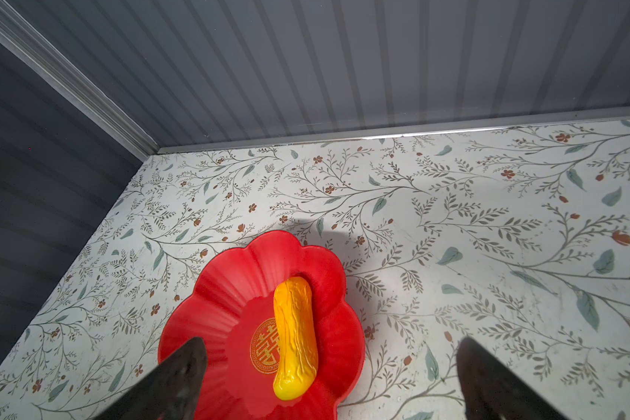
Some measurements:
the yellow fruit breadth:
4.0 cm
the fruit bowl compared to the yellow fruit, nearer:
The yellow fruit
